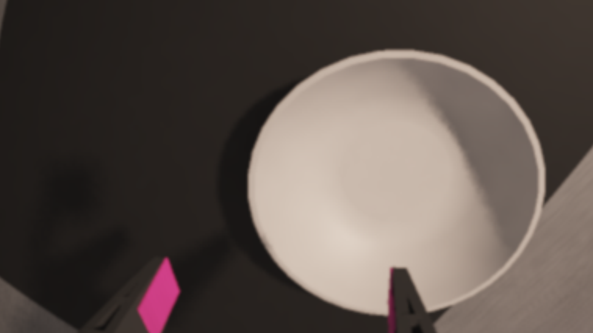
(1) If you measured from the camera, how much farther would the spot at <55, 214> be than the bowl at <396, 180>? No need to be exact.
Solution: 7 cm
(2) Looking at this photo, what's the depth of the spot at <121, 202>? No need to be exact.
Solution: 27 cm
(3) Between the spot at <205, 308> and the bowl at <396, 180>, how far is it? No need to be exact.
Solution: 18 cm
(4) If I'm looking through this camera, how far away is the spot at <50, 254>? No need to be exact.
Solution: 31 cm
